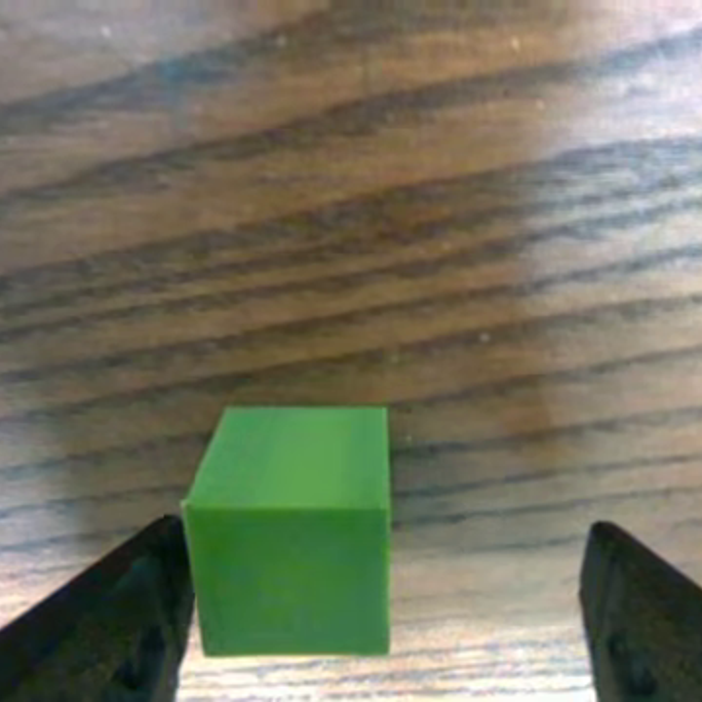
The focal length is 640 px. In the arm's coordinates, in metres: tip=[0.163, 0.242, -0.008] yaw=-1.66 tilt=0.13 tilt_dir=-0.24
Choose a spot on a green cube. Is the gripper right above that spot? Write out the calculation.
Green cube: pixel (289, 531)
Spot straight below the gripper: (381, 553)
Gap right in the image ≈ -0.012 m
Gap up in the image ≈ 0.016 m
Image right, in the arm's axes = (cos(yaw), sin(yaw)) = (cos(-1.66), sin(-1.66)) = (-0.089, -0.996)
Image up, in the arm's axes = (-sin(yaw), cos(yaw)) = (0.996, -0.089)
Move = gap right × image right + gap up × image up = -0.012 × (-0.089, -0.996) + 0.016 × (0.996, -0.089) = (0.017, 0.011) m
New position = tip + move = (0.163, 0.242) + (0.017, 0.011) = (0.180, 0.253) m
Distance to move = √(0.017² + 0.011²) = 0.02025 m
Lined up (within 0.02 m)? 0.02025 ≥ 0.02, so no
